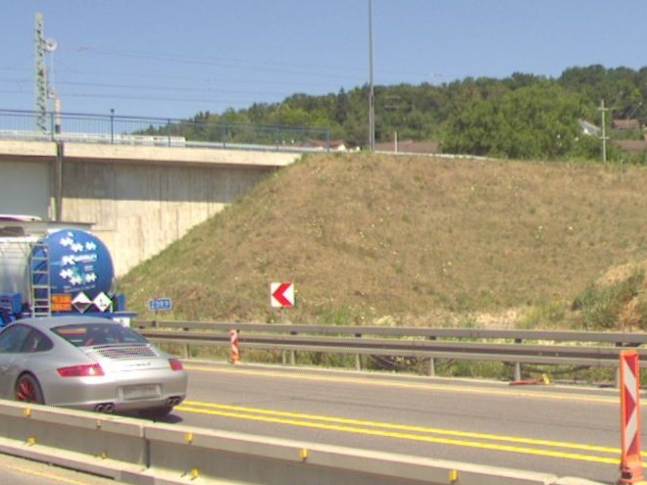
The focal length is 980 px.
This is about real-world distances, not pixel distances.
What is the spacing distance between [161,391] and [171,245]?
3336 centimetres

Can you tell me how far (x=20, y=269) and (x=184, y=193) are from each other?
2578cm

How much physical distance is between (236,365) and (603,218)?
88.5 feet

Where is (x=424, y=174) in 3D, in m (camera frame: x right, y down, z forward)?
(4.75, -3.02, 45.08)

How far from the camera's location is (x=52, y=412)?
935 centimetres

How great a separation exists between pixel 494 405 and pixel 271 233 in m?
24.9

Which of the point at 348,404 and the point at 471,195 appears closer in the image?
the point at 348,404

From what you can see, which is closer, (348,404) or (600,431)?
(600,431)

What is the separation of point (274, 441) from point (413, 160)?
1437 inches

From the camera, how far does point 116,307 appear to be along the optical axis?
820 inches

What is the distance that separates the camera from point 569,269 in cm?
3844

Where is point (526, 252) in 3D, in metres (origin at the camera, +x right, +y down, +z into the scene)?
(8.34, 0.38, 39.30)

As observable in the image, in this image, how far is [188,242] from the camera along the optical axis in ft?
140

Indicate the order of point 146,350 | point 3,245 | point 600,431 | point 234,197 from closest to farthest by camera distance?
point 600,431 → point 146,350 → point 3,245 → point 234,197

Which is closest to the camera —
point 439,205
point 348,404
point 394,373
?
point 348,404

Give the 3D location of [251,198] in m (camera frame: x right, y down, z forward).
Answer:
(-3.05, -1.89, 44.09)

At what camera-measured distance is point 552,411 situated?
12.8 metres

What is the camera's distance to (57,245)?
20.4 m

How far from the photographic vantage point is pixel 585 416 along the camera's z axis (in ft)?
39.4

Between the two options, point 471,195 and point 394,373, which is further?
point 471,195

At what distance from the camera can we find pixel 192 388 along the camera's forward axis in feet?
37.4

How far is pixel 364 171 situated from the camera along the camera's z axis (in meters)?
44.0

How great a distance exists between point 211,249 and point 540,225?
13948mm
